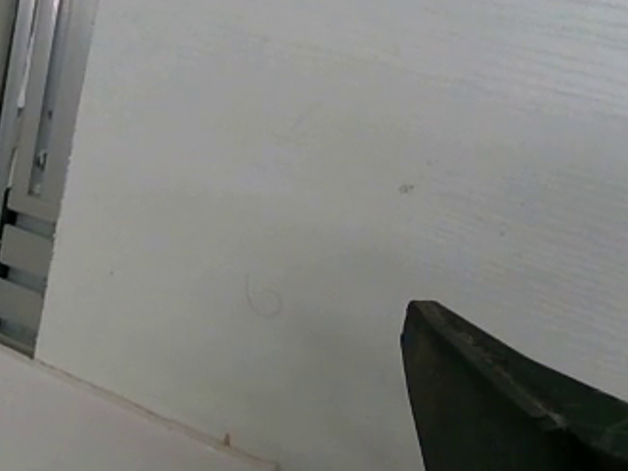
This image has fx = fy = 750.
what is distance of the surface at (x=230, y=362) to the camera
It's about 0.324 m away.
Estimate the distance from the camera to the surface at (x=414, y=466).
Maybe 0.302 m.
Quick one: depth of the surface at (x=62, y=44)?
The camera is 0.359 m from the surface at (x=62, y=44).
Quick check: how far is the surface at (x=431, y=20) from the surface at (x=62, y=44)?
About 0.185 m, straight-line.
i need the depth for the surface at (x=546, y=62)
I'd estimate 0.270 m.
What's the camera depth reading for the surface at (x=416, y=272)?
Approximately 0.293 m.
